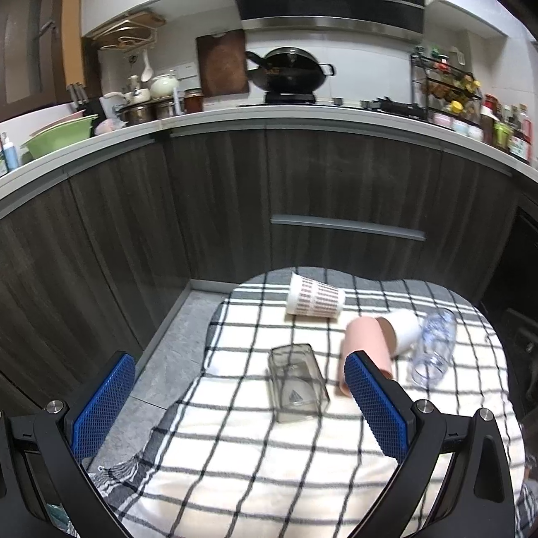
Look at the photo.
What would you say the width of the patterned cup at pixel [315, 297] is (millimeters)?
~60 mm
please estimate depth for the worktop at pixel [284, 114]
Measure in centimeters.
~64.6 cm
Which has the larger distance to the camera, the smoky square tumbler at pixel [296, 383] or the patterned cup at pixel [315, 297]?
The patterned cup
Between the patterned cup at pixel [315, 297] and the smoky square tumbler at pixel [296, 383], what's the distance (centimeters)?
~14.6 cm
